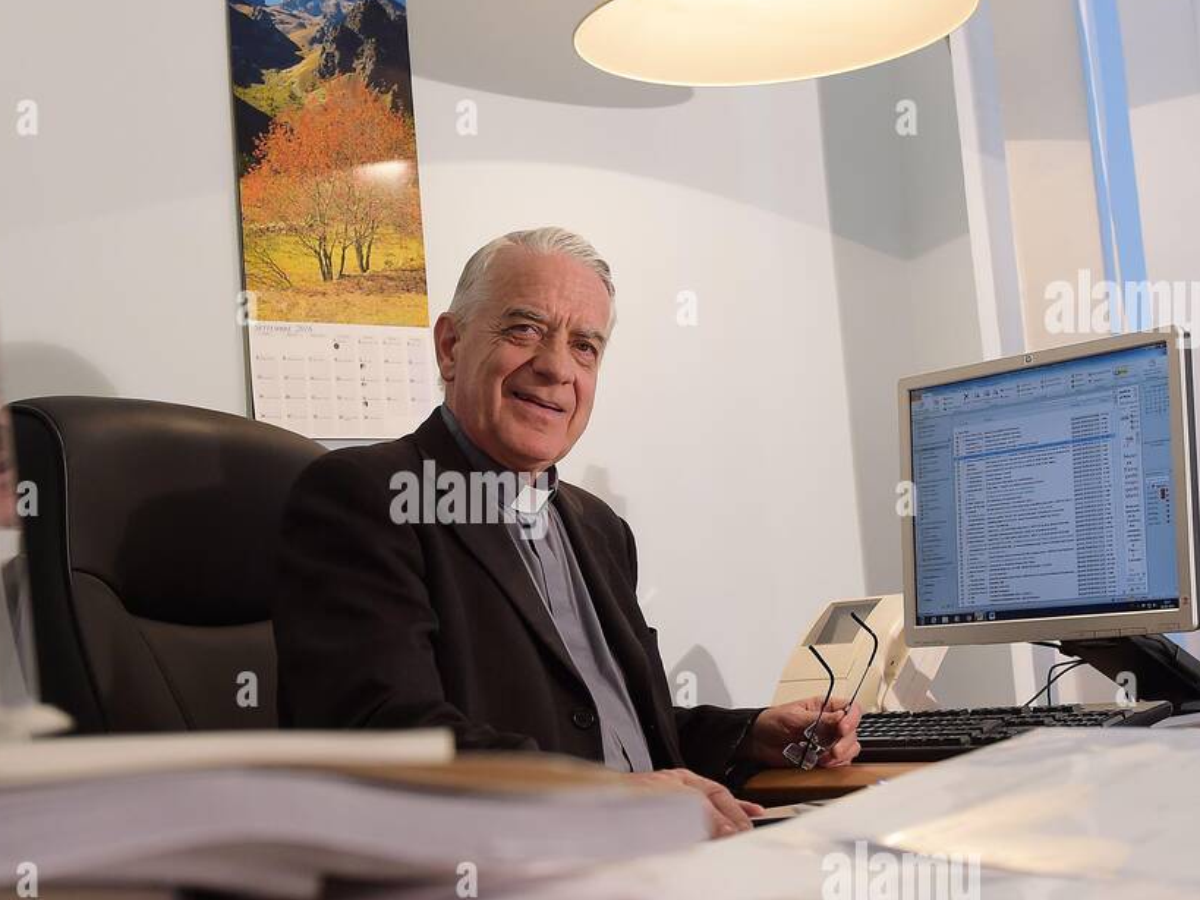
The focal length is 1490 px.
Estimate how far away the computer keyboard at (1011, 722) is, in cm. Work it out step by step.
Opposite edges: (857, 734), (1166, 718)
Actual size ≈ 37.7 cm
Size in the image = √((1166 - 857)² + (734 - 718)²) = 309 px
Depth = focal length · actual size / size in the image = 1490 · 37.7 / 309 = 181.8 cm
